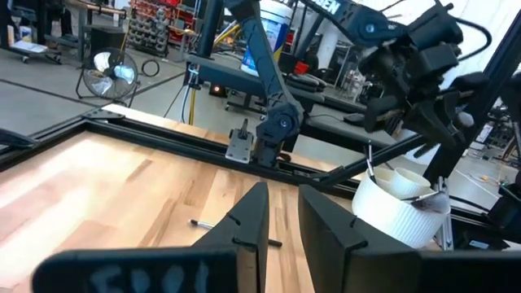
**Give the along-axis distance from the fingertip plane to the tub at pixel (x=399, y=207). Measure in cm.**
26.1 centimetres

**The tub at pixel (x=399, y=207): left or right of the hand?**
right

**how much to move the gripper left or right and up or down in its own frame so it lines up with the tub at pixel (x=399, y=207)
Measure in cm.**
20.4 centimetres to the right, then 17.2 centimetres down

